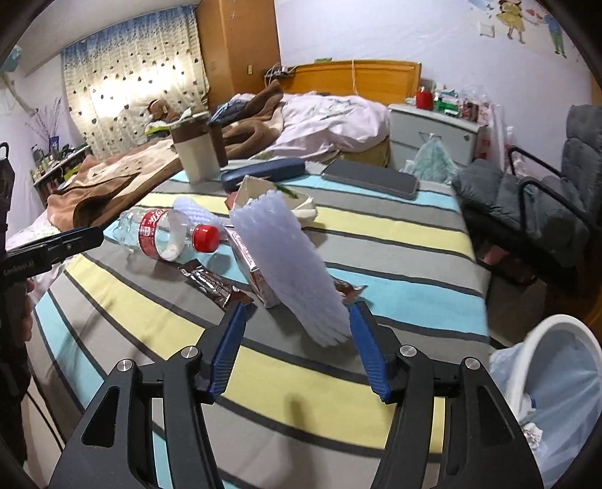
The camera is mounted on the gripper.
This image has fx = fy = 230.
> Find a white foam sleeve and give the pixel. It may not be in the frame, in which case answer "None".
290,263
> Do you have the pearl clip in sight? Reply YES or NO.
NO.
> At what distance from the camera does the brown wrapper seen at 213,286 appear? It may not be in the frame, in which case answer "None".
0.207 m.
